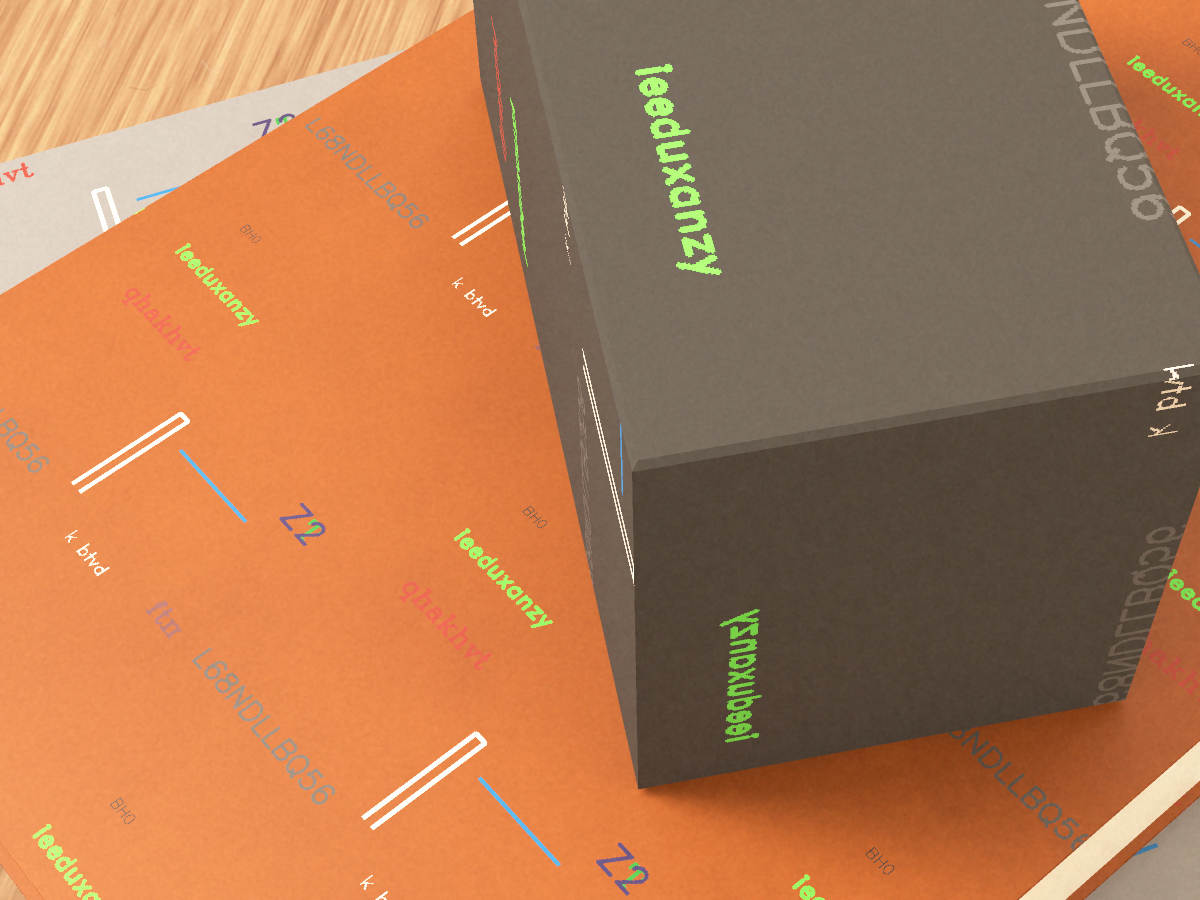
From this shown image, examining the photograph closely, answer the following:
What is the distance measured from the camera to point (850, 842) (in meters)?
0.290

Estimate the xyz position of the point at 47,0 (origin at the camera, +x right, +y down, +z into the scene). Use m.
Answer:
(-0.112, -0.091, 0.460)

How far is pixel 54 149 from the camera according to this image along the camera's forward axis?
1.309ft

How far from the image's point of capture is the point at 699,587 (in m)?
0.256

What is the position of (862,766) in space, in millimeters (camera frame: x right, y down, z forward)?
(34, 41, 296)

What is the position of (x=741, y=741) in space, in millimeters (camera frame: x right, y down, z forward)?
(18, 37, 289)

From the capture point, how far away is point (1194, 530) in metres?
0.316

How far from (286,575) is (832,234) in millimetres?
103

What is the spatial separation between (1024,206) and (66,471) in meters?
0.147

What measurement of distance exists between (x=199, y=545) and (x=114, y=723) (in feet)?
0.096

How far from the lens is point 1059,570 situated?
0.268 m

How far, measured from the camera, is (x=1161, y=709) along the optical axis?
11.81 inches

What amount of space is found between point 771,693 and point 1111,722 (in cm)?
5.0

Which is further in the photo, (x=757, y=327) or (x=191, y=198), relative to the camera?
(x=191, y=198)

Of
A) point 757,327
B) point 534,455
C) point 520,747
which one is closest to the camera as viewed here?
point 757,327

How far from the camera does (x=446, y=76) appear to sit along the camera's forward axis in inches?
14.51

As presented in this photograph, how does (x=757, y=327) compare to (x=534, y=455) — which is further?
(x=534, y=455)

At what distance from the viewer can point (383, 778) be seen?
29.7 centimetres

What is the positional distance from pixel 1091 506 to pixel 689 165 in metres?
0.060

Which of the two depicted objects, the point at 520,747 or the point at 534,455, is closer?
the point at 520,747

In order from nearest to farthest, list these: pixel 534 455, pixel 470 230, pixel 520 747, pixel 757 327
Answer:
pixel 757 327
pixel 520 747
pixel 534 455
pixel 470 230

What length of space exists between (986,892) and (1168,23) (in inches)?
6.23

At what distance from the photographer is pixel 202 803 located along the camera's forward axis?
11.63 inches
